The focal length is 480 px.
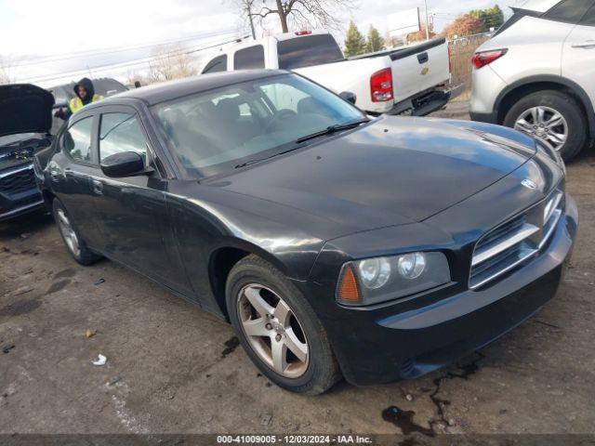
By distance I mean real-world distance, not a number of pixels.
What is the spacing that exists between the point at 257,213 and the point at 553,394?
1657 millimetres

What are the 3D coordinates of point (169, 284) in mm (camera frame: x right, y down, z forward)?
(-890, 430, 3352)

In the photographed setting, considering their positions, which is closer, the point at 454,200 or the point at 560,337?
the point at 454,200

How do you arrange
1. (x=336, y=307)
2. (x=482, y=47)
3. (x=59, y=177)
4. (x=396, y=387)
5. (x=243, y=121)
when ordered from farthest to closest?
(x=482, y=47) > (x=59, y=177) > (x=243, y=121) > (x=396, y=387) > (x=336, y=307)

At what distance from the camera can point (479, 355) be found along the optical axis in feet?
8.63

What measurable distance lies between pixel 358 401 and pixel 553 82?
4.20 m

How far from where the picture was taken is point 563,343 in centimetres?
260

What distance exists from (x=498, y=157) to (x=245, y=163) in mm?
1462

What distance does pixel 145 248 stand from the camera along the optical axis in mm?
3387

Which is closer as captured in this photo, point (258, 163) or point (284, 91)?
point (258, 163)

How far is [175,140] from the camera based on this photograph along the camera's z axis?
307cm

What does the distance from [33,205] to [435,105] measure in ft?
19.1

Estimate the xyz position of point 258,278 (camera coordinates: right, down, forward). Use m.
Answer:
(-0.19, 0.28, 2.40)

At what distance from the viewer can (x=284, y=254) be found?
2.20 meters

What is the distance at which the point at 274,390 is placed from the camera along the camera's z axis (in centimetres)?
268

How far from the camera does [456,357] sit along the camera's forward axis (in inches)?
83.9

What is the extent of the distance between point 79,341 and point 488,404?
287 cm

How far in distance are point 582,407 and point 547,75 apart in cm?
388

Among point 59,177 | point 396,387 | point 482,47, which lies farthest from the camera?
point 482,47

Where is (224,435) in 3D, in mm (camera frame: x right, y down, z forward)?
(-367, 1068, 2422)

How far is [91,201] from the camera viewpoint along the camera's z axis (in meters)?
3.95

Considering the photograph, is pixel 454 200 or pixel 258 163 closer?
pixel 454 200

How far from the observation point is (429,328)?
201 cm
